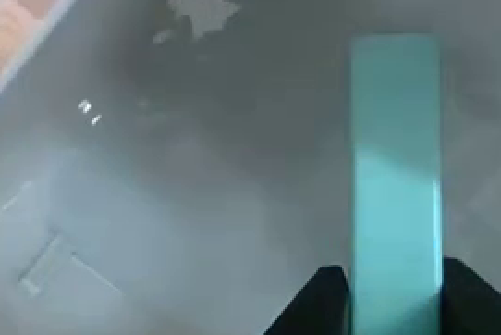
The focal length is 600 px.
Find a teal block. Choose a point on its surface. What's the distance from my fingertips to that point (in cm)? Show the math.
Where the fingertips would meet: pixel (384, 289), depth ~ 10.9 cm
Teal block: pixel (394, 58), depth ~ 9.9 cm
Forward = object depth - fingertip depth = 9.9 - 10.9 = -1.0 cm
Right of the fingertips ~ 0.1 cm
Down from the fingertips ~ -4.0 cm
Total distance = sqrt(forward**2 + right**2 + down**2) = sqrt((-1.0)**2 + 0.1**2 + (-4.0)**2) = 4.1 cm
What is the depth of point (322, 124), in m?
0.140
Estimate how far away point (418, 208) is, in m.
0.094
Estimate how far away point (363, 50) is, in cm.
10.0
